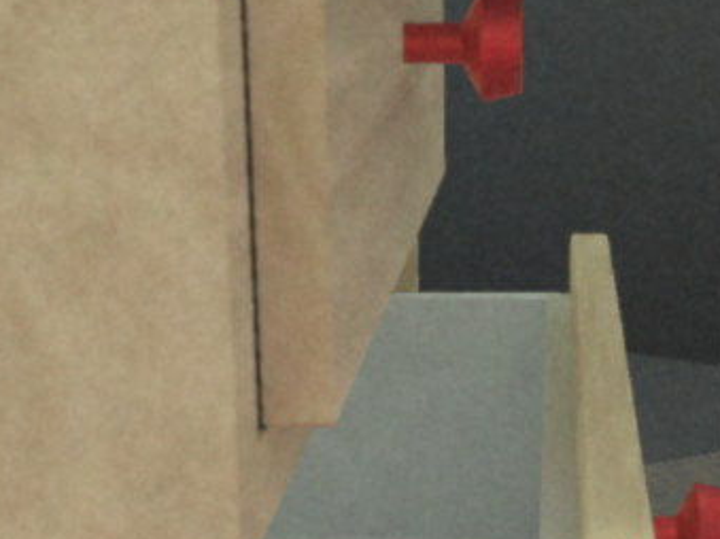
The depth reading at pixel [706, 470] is 670 millimeters.
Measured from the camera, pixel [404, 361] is 541 millimeters away.
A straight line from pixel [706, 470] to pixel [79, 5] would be 487 millimeters long.
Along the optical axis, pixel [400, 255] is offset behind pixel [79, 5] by 148 millimeters.
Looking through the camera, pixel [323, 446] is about 551 millimeters away.
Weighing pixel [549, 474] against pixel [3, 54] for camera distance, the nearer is pixel [3, 54].
